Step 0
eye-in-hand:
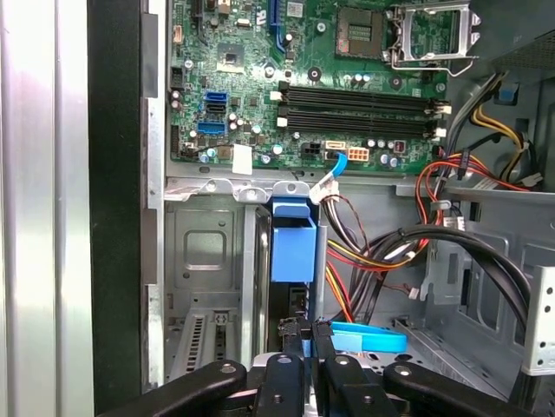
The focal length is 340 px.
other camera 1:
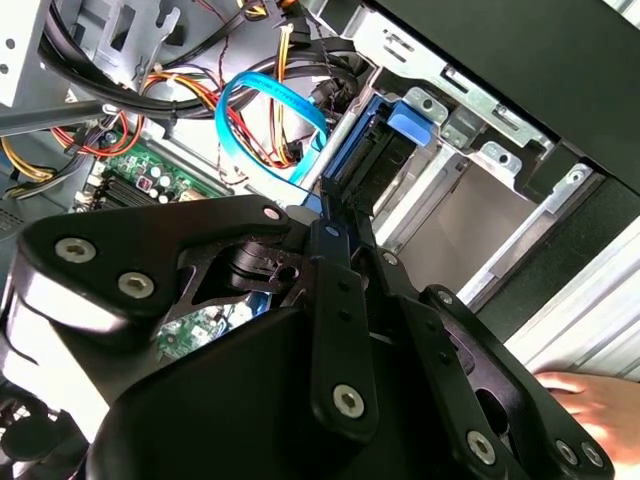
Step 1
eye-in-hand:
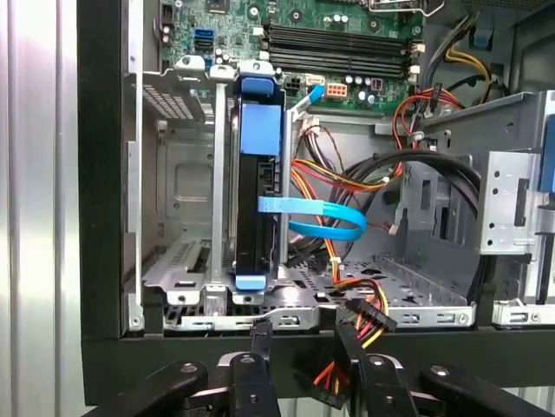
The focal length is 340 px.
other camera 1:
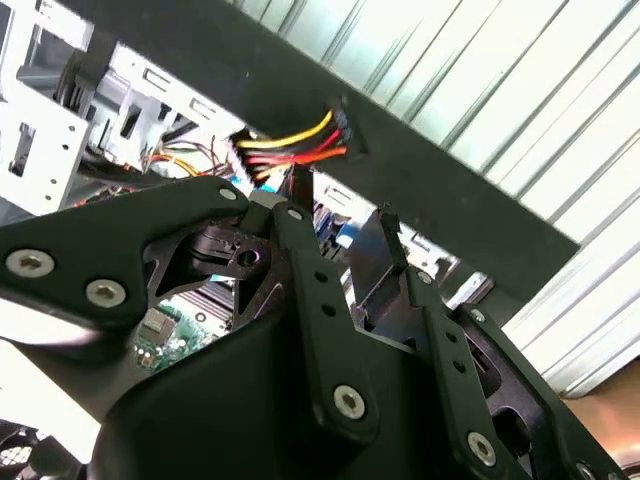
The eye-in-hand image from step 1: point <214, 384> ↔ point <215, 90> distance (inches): 6
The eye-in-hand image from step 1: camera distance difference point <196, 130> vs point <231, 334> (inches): 6
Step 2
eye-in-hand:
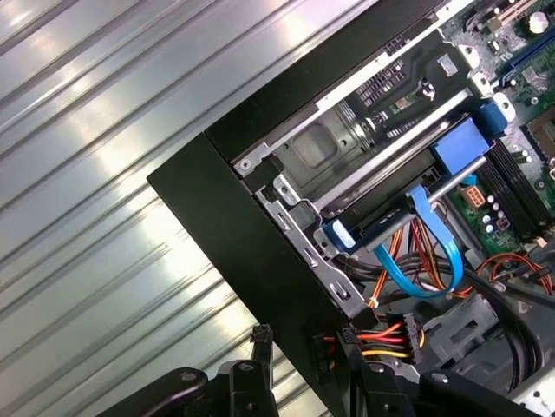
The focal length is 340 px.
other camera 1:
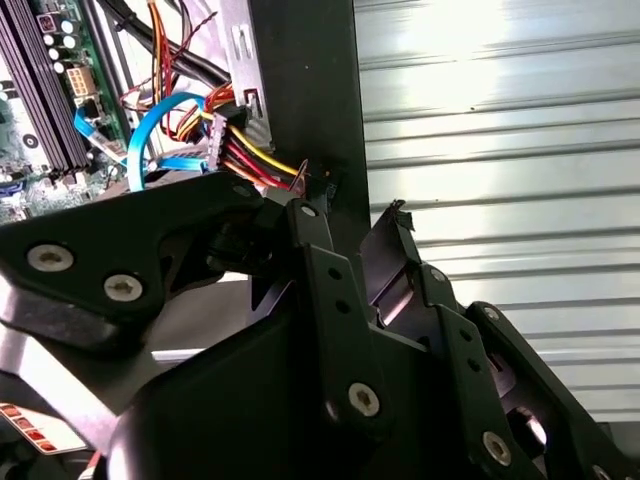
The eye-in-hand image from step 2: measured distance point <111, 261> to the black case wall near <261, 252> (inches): 9
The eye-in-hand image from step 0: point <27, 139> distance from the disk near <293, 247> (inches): 10
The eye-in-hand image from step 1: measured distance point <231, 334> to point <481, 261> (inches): 7
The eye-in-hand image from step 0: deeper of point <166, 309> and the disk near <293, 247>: point <166, 309>
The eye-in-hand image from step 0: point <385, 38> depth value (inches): 12
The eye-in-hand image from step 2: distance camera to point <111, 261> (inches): 13
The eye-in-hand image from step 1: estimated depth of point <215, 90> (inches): 7
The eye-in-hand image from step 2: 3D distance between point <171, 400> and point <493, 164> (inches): 14
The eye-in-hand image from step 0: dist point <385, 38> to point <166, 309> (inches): 12
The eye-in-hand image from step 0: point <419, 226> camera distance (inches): 11
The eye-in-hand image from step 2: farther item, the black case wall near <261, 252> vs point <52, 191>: point <52, 191>
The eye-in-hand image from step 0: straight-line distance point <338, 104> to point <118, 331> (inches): 10
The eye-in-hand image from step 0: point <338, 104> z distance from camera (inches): 12
